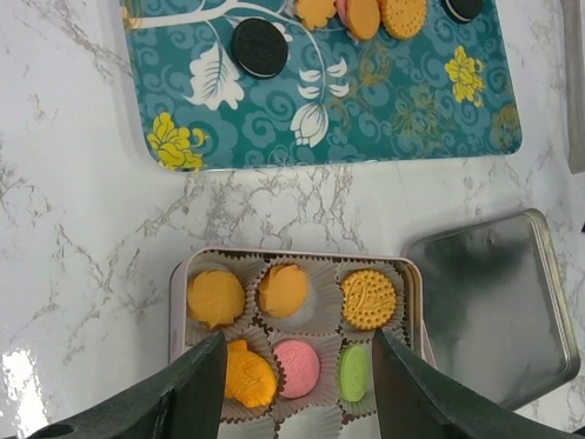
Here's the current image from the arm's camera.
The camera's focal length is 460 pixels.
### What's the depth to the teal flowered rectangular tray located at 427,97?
44.4 cm

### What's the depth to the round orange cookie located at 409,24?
42.4 cm

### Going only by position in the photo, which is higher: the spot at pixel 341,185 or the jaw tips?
The spot at pixel 341,185

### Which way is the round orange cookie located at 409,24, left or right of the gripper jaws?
Right

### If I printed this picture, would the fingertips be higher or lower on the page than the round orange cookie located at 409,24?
Lower

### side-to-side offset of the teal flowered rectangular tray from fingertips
Right: 12.4 cm

